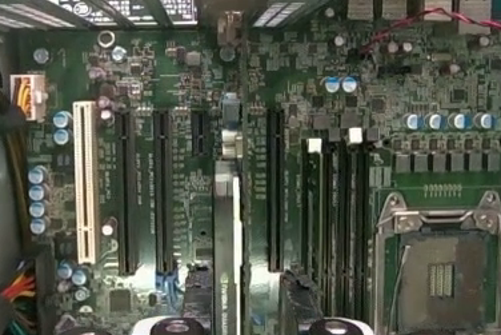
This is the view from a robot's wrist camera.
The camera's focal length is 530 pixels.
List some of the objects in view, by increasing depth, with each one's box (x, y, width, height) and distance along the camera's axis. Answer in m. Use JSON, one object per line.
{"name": "white PCI slot", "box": [72, 101, 27, 162], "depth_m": 0.272}
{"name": "blue capacitor", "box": [52, 111, 20, 18], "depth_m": 0.277}
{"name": "blue capacitor", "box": [28, 184, 19, 18], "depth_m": 0.279}
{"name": "blue capacitor", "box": [28, 165, 20, 19], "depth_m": 0.279}
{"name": "black PCIe slot", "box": [115, 112, 24, 163], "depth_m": 0.281}
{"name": "black RAM slot", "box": [266, 109, 19, 163], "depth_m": 0.281}
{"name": "blue capacitor", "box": [404, 113, 18, 18], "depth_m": 0.283}
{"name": "black PCIe slot", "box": [191, 109, 22, 47], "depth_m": 0.284}
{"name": "blue capacitor", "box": [425, 113, 20, 18], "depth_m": 0.285}
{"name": "blue capacitor", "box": [474, 112, 22, 17], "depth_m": 0.285}
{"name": "blue capacitor", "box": [449, 113, 23, 16], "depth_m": 0.286}
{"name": "black PCIe slot", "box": [153, 109, 23, 165], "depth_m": 0.287}
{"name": "black RAM slot", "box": [352, 147, 20, 173], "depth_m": 0.292}

